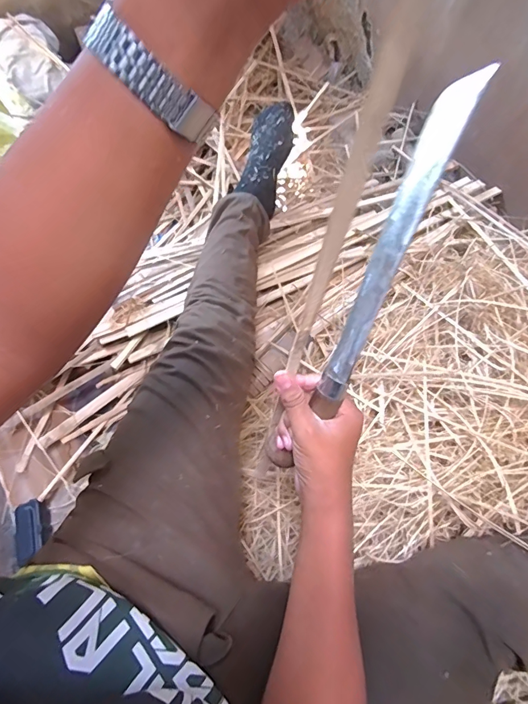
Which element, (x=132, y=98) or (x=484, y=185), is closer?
(x=132, y=98)

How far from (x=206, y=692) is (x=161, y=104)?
385 millimetres

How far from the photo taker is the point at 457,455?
2.075ft

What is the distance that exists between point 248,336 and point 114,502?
313 mm

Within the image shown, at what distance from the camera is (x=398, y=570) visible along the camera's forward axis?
49.5 cm

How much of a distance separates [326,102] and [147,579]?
1213mm

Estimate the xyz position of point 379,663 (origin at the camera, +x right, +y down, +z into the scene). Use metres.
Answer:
(0.115, 0.309, 0.402)

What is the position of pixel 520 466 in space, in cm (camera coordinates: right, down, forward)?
(37.7, 16.7, 59.6)

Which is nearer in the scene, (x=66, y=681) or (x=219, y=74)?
(x=219, y=74)

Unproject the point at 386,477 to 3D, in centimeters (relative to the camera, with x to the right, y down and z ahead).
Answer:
(19.1, 19.6, 63.3)

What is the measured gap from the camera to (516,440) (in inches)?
25.22

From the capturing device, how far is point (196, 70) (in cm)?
17.4

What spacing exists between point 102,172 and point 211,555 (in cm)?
37.0

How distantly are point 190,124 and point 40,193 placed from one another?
0.080m

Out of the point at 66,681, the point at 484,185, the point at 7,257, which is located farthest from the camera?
the point at 484,185

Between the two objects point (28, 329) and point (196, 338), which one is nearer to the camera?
point (28, 329)

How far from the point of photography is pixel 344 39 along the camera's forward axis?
3.847ft

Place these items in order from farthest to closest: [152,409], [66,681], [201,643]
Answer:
[152,409] > [201,643] > [66,681]

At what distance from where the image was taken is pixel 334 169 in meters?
1.072

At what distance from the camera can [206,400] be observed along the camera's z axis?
0.525 m

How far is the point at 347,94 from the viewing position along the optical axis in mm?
1190

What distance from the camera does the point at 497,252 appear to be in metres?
0.783

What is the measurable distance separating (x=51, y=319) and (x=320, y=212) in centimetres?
79.1
